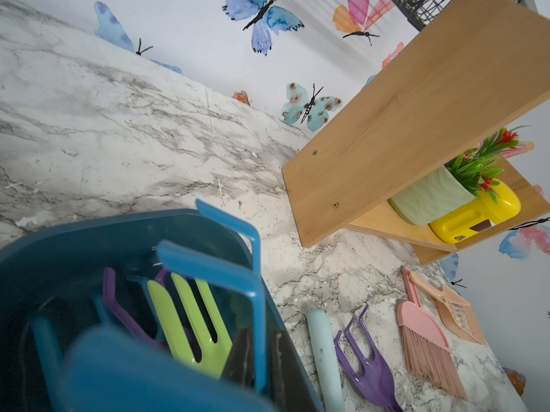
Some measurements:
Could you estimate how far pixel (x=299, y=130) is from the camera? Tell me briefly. Depth: 55.8cm.
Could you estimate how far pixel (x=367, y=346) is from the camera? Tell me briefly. Depth: 31.7cm.
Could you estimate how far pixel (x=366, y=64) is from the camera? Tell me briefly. Depth: 51.5cm.
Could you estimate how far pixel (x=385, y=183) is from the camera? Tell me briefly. Depth: 27.7cm.
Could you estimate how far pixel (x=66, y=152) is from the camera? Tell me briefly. Depth: 21.3cm.
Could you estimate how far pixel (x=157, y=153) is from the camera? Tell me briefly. Depth: 27.8cm.
